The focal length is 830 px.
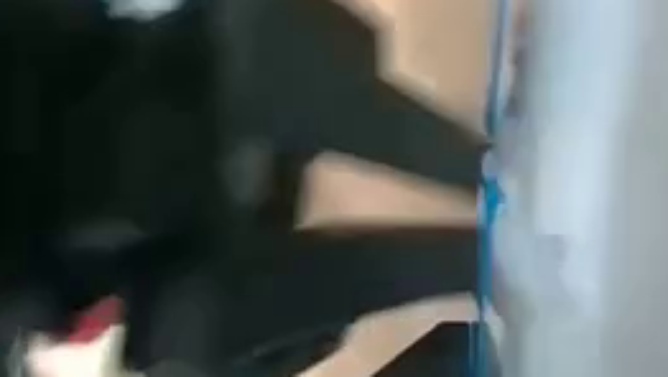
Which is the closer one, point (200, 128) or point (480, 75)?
point (200, 128)

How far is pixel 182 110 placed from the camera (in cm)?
14.5

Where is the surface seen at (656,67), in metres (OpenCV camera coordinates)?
(0.027, -0.010, 0.066)

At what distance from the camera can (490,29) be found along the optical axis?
0.195 meters

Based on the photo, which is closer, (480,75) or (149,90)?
(149,90)

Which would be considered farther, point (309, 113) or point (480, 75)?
point (480, 75)

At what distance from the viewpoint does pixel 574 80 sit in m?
0.073

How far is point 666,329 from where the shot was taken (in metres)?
0.067

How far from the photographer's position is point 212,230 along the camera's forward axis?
0.474 ft

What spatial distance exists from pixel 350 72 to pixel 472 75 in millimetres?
63

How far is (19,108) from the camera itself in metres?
0.130

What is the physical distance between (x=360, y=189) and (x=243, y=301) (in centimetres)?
8.8

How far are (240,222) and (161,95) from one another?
2.4 cm

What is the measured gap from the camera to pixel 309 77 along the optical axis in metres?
0.143

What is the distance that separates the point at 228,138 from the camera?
0.147 metres

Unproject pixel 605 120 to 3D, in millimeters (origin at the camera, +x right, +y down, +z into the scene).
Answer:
(24, -6, 70)

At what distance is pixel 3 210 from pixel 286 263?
0.042 metres

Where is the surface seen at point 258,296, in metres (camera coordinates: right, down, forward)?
(-0.012, 0.018, 0.145)

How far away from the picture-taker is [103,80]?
142 millimetres

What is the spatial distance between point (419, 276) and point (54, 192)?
2.41 inches

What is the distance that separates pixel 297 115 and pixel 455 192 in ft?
0.102
